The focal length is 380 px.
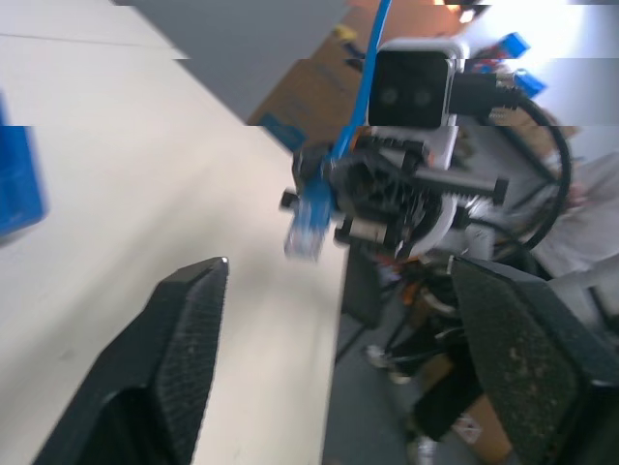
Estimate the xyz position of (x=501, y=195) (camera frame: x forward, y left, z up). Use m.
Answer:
(0.176, -0.089, 0.018)

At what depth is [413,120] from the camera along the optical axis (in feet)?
0.635

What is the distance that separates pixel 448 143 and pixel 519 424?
0.154 metres

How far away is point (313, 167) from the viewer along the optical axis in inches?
6.96

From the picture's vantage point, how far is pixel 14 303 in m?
0.189

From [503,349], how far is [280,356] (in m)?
0.250

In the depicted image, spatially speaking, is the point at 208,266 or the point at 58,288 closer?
the point at 208,266

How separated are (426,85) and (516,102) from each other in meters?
0.047

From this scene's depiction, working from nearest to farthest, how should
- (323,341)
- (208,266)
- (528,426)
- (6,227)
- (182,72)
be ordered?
(528,426) → (208,266) → (6,227) → (323,341) → (182,72)

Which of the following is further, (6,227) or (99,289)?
(99,289)

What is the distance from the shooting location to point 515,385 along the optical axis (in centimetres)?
7.2

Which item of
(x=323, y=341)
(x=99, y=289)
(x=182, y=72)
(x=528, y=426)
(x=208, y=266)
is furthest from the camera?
(x=182, y=72)

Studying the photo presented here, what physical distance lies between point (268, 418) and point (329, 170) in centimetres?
17.6

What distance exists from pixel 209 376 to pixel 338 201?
11.9 cm

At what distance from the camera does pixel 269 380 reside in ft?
0.917

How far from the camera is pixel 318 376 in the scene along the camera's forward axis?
12.82 inches

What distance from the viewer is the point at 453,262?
0.106 metres

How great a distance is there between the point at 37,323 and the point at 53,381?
0.032 meters

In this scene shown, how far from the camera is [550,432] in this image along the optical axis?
6.4 cm

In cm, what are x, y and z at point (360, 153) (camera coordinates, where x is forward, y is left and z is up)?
(18.2, -2.4, 3.8)

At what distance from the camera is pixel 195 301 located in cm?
7.7

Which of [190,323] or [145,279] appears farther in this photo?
[145,279]

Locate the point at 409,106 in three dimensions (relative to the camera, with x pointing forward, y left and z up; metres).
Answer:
(0.192, -0.051, 0.065)
